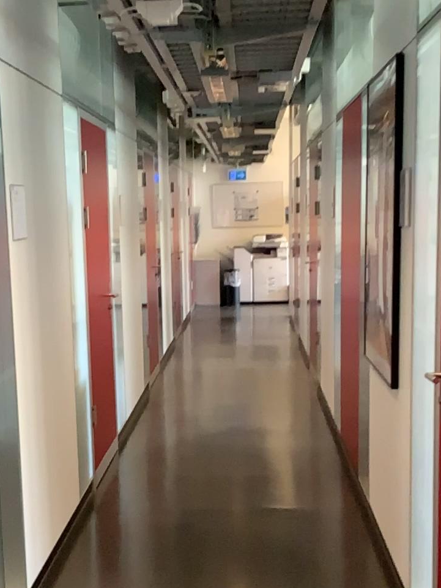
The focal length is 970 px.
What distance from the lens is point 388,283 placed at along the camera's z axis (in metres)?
4.21

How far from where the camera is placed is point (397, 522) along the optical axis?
410cm

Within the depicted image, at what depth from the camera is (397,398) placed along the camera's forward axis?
13.0ft

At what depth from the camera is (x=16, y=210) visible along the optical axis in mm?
3851

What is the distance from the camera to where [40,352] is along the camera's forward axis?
415 centimetres

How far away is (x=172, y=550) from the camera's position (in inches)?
179

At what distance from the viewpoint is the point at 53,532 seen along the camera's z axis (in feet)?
14.6

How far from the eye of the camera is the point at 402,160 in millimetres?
3782
